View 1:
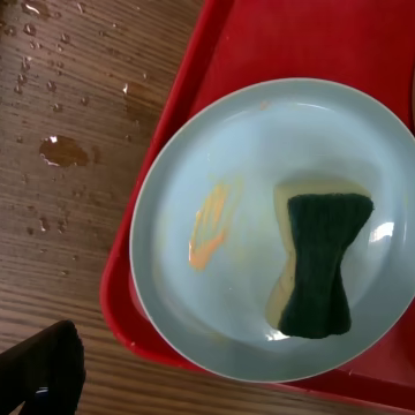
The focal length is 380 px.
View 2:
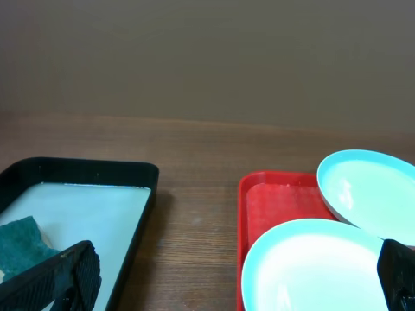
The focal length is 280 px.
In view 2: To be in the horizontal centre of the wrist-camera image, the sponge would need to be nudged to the right.
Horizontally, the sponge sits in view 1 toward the right.
